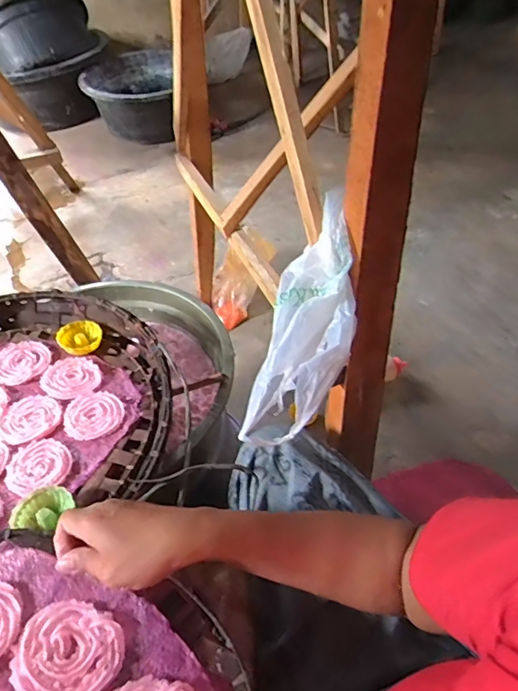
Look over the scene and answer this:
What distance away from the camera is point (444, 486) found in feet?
2.81

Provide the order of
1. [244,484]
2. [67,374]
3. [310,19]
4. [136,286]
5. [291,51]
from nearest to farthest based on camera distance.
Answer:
[244,484]
[67,374]
[136,286]
[310,19]
[291,51]

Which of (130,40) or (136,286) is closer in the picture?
(136,286)

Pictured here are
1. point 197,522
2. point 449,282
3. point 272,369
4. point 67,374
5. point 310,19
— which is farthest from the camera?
point 310,19

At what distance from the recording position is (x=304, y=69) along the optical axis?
2.07 m

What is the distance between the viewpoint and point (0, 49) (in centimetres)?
180.1

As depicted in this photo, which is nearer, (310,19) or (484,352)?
(484,352)

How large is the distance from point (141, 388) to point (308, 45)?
6.168 ft

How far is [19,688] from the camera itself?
0.33 m

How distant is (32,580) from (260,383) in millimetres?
256

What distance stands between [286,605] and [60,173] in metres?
1.65

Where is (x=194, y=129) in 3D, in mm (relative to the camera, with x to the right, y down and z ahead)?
(-120, -403, 864)

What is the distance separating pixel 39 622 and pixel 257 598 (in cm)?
22.2

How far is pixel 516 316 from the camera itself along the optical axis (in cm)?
115.8

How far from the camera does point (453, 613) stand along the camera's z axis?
329 mm

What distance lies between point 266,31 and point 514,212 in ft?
4.13

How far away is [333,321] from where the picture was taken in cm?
43.8

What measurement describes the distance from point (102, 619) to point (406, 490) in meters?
0.64

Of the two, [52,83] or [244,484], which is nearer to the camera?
[244,484]

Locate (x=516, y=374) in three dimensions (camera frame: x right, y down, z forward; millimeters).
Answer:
(591, 66, 1065)

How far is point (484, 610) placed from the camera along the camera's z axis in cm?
28.7

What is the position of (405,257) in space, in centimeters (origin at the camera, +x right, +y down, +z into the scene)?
(42.9, -25.7, 135.6)

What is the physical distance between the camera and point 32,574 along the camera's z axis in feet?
1.29
